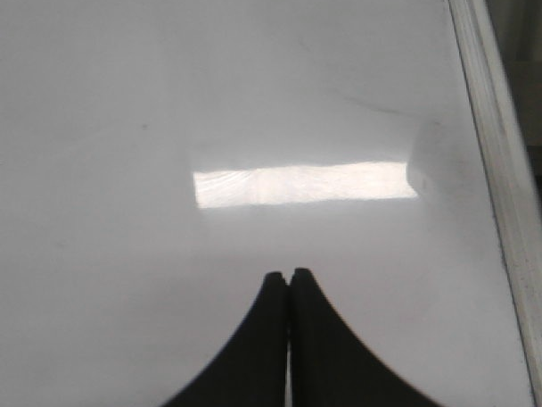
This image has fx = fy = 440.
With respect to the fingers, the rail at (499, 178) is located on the right.
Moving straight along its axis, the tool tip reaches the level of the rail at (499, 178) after 95 mm.
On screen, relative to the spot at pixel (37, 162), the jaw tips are lower.
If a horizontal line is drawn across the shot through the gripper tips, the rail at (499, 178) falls above it.
